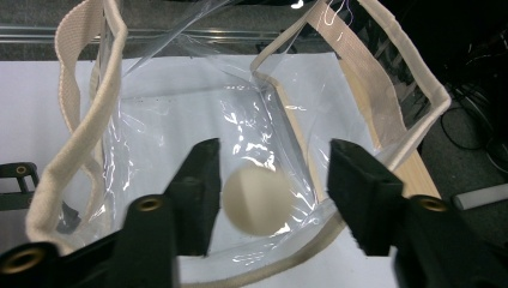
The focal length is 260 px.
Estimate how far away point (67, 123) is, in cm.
12.8
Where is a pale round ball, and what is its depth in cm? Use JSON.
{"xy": [256, 199], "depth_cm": 31.4}
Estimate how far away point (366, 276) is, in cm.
30.5
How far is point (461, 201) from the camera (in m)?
1.142
